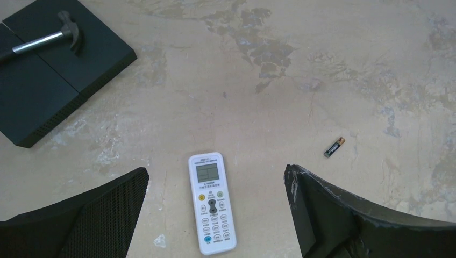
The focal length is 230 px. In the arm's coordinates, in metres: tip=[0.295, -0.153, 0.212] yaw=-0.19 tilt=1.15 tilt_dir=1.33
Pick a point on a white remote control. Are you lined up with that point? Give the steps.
White remote control: pixel (206, 166)
Where the gripper would land if it went straight down: (208, 186)
Error right in the picture ≈ -0.004 m
Error up in the picture ≈ 0.027 m
Picture right, in the arm's axes = (cos(yaw), sin(yaw)) = (cos(-0.19), sin(-0.19)) = (0.982, -0.189)
Picture up, in the arm's axes = (-sin(yaw), cos(yaw)) = (0.189, 0.982)
Move = error right · picture right + error up · picture up = -0.004 · (0.982, -0.189) + 0.027 · (0.189, 0.982) = (0.001, 0.027) m
Target = tip + move = (0.295, -0.153) + (0.001, 0.027) = (0.296, -0.126) m
Distance to move = √(0.001² + 0.027²) = 0.027 m
Lined up (within 0.02 m)? 0.027 ≥ 0.02, so no
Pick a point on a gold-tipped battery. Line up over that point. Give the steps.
Gold-tipped battery: pixel (341, 141)
Where the gripper would land if it went straight down: (208, 186)
Error right in the picture ≈ 0.213 m
Error up in the picture ≈ 0.076 m
Picture right, in the arm's axes = (cos(yaw), sin(yaw)) = (cos(-0.19), sin(-0.19)) = (0.982, -0.189)
Picture up, in the arm's axes = (-sin(yaw), cos(yaw)) = (0.189, 0.982)
Move = error right · picture right + error up · picture up = 0.213 · (0.982, -0.189) + 0.076 · (0.189, 0.982) = (0.224, 0.034) m
Target = tip + move = (0.295, -0.153) + (0.224, 0.034) = (0.519, -0.119) m
Distance to move = √(0.224² + 0.034²) = 0.227 m
Lined up before moving (within 0.02 m)? 0.227 ≥ 0.02, so no
